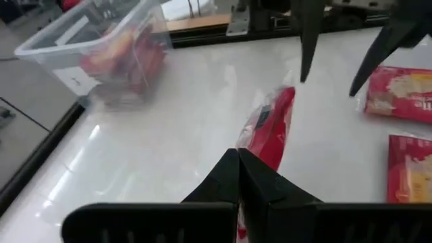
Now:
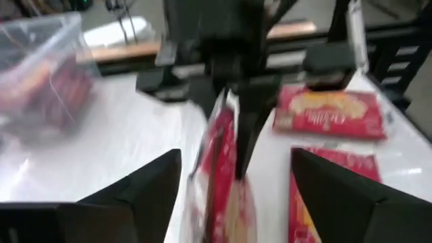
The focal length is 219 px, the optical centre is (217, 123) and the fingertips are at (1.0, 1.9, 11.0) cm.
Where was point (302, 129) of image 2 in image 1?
[405, 116]
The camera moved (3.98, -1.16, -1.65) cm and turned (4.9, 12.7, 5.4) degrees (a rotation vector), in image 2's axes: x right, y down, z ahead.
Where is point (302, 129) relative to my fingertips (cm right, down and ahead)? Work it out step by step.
Match in image 1: (405, 116)
Lens distortion: small
Without the rotation = (405, 116) rotated by (-4.9, -12.7, -5.4) degrees = (333, 121)
Disparity in x = 333 − 302 = 31 px
Pixels from centre = 333 − 217 = 116 px
Depth = (focal length × move right − pixels from centre × move ahead) ÷ disparity = (219 × 3.98 − 116 × (-1.65)) ÷ 31 = (871.62 − (-191.4)) ÷ 31 = 1063.02 ÷ 31 = 34.3 cm
Right of the camera ≈ 13.2 cm
Down from the camera ≈ 0.8 cm
Offset = (right, down, depth) − fingertips = (13.2, 0.8, 34.3) − (1.0, 1.9, 11.0) = (12.2, -1.1, 23.3) cm
Between the fingers? no
